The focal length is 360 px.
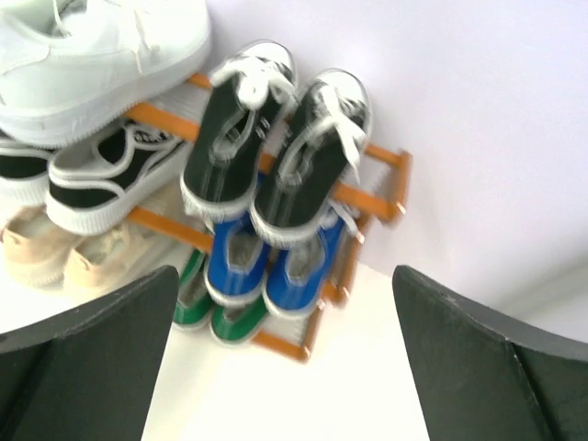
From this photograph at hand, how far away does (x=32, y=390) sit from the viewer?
6.4 cm

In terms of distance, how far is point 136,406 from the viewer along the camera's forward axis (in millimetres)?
108

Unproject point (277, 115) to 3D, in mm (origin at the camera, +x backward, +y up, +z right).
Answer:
(-374, 112, -17)

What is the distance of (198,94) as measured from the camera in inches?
17.14

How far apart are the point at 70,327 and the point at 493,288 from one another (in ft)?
2.183

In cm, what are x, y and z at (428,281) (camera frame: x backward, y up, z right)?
(-12.0, -1.9, 4.5)

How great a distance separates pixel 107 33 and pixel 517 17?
0.383m

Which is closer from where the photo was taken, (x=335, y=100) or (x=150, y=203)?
(x=335, y=100)

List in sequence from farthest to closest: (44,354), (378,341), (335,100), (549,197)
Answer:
(378,341)
(549,197)
(335,100)
(44,354)

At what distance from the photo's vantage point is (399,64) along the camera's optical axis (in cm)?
42.1

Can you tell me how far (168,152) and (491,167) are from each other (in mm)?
420

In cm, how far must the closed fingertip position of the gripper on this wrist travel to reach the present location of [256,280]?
26.1

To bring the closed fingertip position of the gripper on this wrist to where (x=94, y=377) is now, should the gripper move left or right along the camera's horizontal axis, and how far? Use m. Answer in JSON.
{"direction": "left", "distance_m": 0.044}

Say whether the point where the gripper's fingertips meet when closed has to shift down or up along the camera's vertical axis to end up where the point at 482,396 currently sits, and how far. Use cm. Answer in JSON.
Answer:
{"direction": "down", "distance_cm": 1.9}

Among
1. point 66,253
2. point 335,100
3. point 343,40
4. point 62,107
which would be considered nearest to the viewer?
point 62,107

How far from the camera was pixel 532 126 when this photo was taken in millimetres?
411

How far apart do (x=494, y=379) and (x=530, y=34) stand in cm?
40.5

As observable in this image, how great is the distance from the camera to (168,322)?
0.449 feet

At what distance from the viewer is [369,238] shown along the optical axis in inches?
25.23

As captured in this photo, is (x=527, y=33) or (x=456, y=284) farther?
(x=456, y=284)

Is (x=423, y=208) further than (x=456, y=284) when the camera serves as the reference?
No

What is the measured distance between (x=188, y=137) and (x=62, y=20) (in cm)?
14.1

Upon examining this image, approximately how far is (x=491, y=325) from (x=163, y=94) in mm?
435

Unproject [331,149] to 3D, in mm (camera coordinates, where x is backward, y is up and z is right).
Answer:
(-325, 67, 34)

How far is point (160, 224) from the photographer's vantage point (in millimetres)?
459

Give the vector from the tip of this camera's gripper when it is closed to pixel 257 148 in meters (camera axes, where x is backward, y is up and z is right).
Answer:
(-0.185, 0.090, -0.030)

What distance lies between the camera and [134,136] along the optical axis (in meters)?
0.419
